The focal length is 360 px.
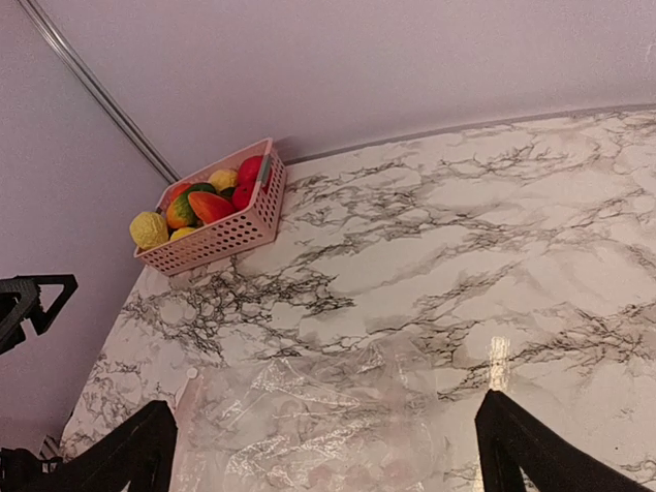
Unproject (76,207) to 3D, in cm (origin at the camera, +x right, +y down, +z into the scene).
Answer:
(-57.5, -8.8, 67.3)

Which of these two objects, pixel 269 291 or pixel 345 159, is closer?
pixel 269 291

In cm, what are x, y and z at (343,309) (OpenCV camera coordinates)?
(1.9, 7.8, 43.3)

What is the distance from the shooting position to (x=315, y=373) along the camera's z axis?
0.391m

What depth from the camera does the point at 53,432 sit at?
53.9 centimetres

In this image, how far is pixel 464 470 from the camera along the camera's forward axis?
25.6 cm

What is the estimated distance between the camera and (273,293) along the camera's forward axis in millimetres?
507

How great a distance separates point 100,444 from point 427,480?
0.297 metres

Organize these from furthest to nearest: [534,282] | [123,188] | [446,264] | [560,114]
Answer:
[123,188]
[560,114]
[446,264]
[534,282]

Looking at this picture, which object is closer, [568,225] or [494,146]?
[568,225]

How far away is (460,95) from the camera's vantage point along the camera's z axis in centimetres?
53.3

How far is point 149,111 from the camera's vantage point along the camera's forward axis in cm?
74.4

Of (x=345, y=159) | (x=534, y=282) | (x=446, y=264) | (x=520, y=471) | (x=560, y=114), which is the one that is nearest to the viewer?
(x=520, y=471)

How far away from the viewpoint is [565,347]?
279 mm

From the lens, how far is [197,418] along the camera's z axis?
41.7 centimetres

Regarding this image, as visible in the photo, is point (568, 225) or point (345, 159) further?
point (345, 159)

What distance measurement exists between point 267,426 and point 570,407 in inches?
12.57

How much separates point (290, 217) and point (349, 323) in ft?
0.818

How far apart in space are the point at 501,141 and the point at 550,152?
8.2 cm

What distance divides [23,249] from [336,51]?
2.394 ft

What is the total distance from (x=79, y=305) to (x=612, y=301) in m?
0.930

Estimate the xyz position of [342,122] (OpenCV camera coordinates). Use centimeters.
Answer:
(2.8, -23.3, 64.6)

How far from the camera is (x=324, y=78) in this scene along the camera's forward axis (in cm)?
58.0
